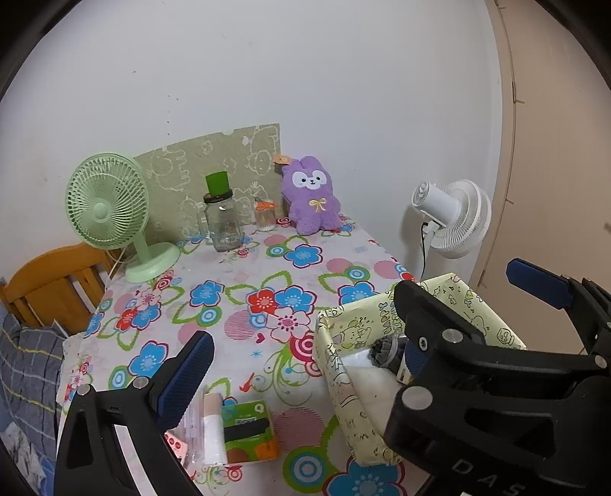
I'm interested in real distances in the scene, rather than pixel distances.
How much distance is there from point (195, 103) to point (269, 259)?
45.8cm

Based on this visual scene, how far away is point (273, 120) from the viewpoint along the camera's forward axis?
1.769 ft

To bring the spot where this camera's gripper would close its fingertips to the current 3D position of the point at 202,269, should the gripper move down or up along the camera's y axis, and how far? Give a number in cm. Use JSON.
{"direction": "up", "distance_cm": 2.7}

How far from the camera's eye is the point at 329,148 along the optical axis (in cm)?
62.8

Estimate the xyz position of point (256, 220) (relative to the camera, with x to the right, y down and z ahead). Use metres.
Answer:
(-0.138, -0.123, 0.612)

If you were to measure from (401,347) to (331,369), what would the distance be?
4.09 inches

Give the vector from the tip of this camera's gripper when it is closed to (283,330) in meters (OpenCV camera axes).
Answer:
(-0.036, 0.061, 0.211)

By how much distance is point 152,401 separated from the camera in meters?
0.062

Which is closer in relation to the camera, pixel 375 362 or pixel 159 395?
pixel 159 395

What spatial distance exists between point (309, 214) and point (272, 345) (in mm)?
346

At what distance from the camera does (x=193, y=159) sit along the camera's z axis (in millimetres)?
529

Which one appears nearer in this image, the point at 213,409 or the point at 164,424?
the point at 164,424

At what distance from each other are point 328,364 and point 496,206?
1.223m

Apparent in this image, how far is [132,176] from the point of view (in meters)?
0.333

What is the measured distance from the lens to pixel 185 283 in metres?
0.454

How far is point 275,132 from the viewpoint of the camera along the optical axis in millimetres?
560

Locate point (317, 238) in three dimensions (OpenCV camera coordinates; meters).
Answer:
(0.024, -0.068, 0.569)

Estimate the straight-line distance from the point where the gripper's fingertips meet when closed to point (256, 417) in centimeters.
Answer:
15.8

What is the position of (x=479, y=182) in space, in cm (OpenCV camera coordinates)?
(82.8, -40.8, 86.0)

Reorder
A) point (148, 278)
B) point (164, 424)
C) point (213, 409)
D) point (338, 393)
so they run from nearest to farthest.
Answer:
point (164, 424)
point (338, 393)
point (213, 409)
point (148, 278)

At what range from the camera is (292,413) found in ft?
0.768

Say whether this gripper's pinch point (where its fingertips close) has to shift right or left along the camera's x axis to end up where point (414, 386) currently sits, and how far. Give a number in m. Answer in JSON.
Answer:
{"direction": "right", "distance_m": 0.025}

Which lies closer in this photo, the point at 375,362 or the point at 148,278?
the point at 375,362

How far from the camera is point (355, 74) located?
511mm

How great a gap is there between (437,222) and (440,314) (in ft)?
2.422

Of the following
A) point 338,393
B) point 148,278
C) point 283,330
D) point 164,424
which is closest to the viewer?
point 164,424

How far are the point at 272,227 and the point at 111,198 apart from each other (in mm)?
420
